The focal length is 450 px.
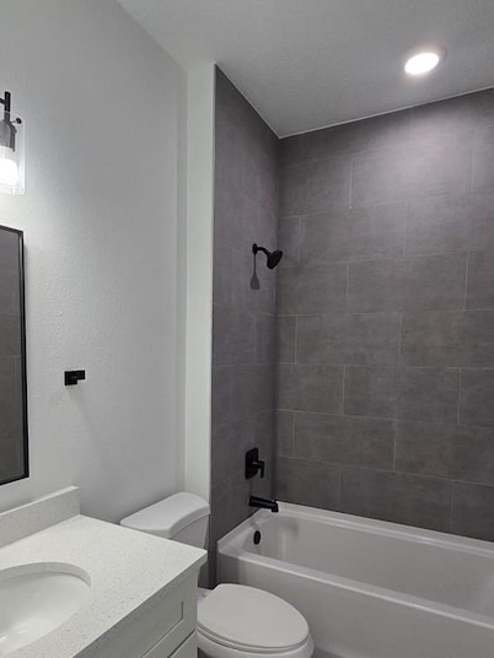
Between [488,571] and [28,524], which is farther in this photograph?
[488,571]

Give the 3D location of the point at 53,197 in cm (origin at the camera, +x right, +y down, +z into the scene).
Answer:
(-64, -42, 148)

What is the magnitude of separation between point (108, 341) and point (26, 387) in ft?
1.35

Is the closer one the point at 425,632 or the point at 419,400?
the point at 425,632

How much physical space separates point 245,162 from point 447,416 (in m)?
1.71

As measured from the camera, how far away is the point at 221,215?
2222mm

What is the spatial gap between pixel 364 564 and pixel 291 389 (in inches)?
42.1

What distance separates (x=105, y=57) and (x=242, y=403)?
5.34ft

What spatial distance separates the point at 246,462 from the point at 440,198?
173cm

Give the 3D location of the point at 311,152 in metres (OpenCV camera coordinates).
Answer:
(0.36, -1.01, 2.83)

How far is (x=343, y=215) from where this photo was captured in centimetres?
273

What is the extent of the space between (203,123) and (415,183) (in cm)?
117

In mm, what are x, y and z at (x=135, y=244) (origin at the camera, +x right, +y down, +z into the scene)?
(-463, -332, 1861)

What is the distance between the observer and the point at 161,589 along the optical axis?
3.29ft

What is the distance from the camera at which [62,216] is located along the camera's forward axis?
151cm

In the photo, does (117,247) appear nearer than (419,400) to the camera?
Yes

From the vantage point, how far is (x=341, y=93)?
2.46 meters

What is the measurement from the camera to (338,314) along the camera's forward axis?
2.70 meters

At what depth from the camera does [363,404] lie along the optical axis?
259 cm

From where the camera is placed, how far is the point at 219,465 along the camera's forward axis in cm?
215

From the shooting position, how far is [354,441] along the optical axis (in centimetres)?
261

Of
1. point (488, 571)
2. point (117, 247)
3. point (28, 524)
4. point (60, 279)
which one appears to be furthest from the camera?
point (488, 571)

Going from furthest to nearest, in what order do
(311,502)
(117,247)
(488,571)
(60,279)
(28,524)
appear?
(311,502) > (488,571) > (117,247) > (60,279) > (28,524)
